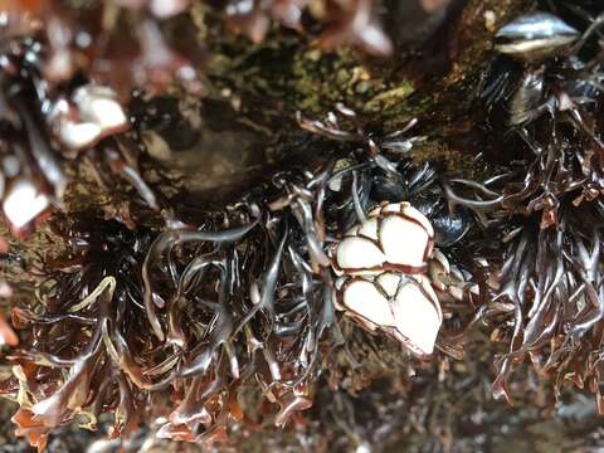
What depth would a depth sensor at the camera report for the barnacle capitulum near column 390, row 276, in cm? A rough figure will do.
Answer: 15 centimetres.
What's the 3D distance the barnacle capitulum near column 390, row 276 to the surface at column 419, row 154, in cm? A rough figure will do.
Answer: 2 centimetres.
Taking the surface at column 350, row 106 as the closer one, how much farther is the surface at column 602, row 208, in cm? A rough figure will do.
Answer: 3 centimetres.
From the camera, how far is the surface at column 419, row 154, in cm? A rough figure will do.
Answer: 16 centimetres.
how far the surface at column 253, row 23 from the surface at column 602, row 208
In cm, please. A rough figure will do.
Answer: 8 centimetres.
